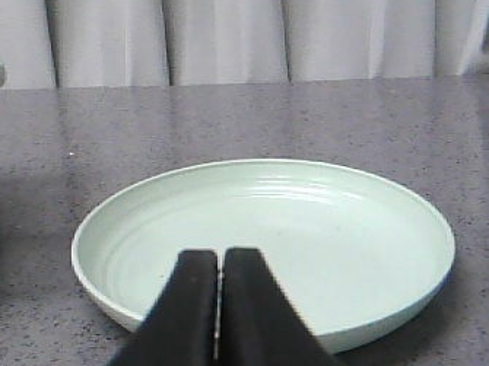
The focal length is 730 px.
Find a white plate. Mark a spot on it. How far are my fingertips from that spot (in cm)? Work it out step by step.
Where the fingertips would meet: pixel (225, 301), depth ~ 12.0 cm
White plate: pixel (359, 252), depth ~ 39.4 cm
Ahead = object depth - fingertip depth = 39.4 - 12.0 = 27.4 cm
Right of the fingertips ~ 7.3 cm
Down from the fingertips ~ 4.2 cm
Total distance = sqrt(ahead**2 + right**2 + down**2) = sqrt(27.4**2 + 7.3**2 + 4.2**2) = 28.7 cm
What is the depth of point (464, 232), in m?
0.433
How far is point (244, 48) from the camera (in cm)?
76.7
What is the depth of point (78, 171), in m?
0.551
